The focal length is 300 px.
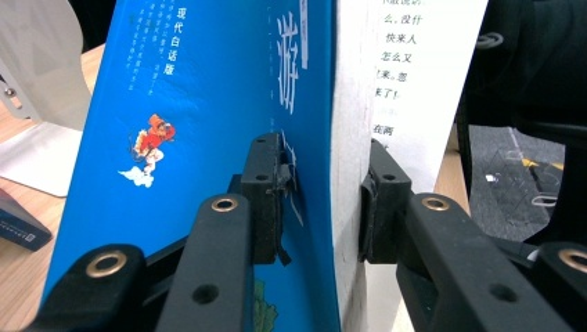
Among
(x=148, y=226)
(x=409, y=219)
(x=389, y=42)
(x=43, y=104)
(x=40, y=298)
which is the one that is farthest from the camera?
(x=43, y=104)

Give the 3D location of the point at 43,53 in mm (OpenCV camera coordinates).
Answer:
(-233, -105, 278)

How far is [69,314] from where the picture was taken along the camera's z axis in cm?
4.5

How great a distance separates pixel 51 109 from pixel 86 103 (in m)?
0.067

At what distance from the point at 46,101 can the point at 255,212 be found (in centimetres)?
36.9

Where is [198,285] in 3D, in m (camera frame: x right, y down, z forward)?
(-0.015, 0.020, 0.049)

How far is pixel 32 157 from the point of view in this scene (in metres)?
0.306

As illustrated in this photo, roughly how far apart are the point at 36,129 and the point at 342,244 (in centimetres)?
40.8

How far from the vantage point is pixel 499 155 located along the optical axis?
4.493 feet

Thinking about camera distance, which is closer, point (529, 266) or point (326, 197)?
point (529, 266)

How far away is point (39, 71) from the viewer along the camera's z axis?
0.977ft

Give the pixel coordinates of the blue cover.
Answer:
(208, 104)

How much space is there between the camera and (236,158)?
164 millimetres

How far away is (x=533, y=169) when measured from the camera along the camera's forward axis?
50.12 inches

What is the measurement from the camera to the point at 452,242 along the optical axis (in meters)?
0.062

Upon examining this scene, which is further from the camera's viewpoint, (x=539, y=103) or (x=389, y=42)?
(x=539, y=103)

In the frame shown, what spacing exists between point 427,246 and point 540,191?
1478mm

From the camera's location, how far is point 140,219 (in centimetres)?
16.8
